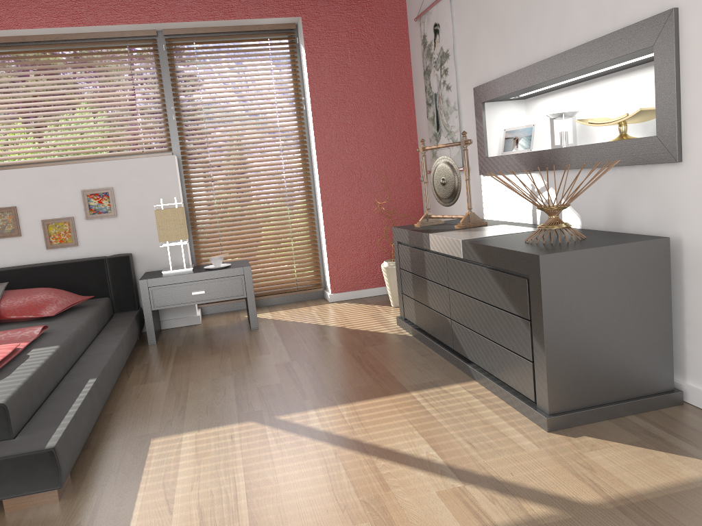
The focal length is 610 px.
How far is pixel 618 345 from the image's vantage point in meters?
2.11

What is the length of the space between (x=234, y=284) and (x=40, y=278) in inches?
49.1

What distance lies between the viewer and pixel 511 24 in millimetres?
3090

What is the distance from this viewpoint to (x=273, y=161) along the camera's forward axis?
184 inches

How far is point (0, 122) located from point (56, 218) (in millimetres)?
807

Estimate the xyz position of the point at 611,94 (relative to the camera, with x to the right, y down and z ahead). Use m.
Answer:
(1.19, -0.77, 2.78)

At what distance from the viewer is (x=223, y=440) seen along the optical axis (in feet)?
7.47

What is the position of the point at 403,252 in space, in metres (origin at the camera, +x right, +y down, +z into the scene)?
(0.30, -0.06, 3.49)

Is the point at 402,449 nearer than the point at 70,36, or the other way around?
the point at 402,449

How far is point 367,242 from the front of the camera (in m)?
4.67

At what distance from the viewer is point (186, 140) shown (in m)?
4.52

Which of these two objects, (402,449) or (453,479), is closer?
(453,479)

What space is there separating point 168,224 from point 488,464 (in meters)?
2.75

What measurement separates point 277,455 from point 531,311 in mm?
1008

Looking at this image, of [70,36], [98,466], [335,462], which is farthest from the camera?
[70,36]

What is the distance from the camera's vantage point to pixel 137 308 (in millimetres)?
4077

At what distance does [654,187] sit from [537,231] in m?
0.44

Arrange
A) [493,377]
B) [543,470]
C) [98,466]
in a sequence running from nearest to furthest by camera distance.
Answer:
1. [543,470]
2. [98,466]
3. [493,377]

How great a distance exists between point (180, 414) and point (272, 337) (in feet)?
3.93

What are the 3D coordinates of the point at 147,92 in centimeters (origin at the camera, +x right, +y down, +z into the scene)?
(-146, -122, 436)

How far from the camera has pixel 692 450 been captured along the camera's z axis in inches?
72.7

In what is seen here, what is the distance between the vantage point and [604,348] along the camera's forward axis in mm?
2102

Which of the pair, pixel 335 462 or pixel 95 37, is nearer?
pixel 335 462
